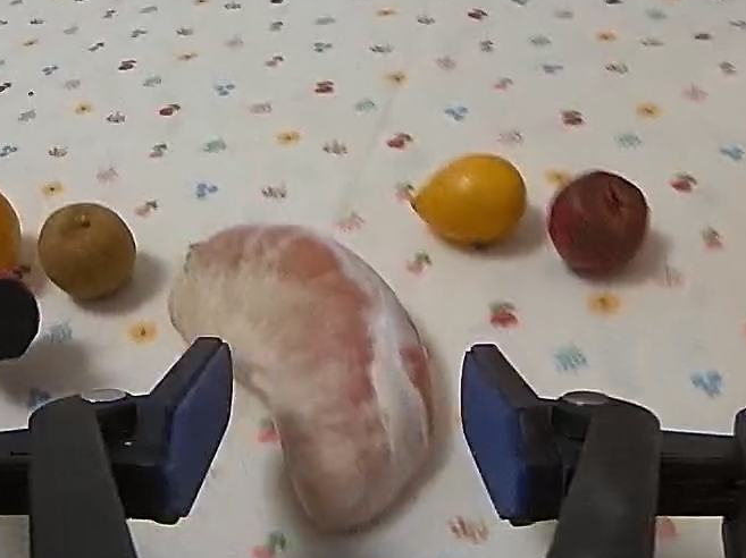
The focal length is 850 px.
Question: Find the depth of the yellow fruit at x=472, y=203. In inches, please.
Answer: Its depth is about 8.7 in.

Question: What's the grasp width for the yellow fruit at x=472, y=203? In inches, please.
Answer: 1.1 in wide.

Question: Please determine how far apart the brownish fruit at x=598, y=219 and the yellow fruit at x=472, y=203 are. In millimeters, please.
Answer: Around 34 mm.

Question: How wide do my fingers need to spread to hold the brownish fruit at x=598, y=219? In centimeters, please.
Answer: About 2.6 cm across.

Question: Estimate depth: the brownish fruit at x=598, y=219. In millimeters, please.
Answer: 203 mm or so.

